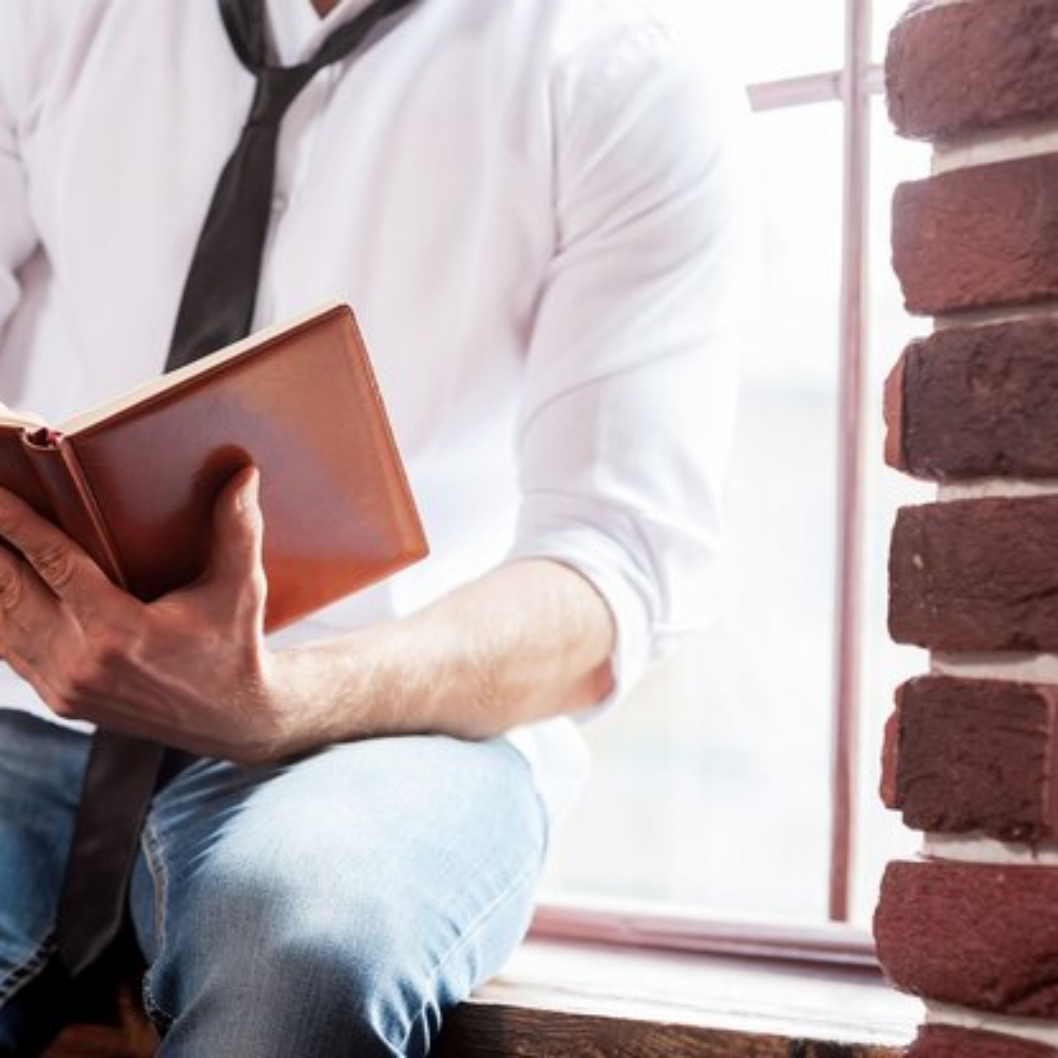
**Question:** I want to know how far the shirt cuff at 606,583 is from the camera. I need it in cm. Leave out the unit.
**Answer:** 166.8

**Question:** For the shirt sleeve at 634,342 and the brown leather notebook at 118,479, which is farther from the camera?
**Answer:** shirt sleeve

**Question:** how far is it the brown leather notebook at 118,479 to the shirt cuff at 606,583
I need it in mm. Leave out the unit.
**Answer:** 358

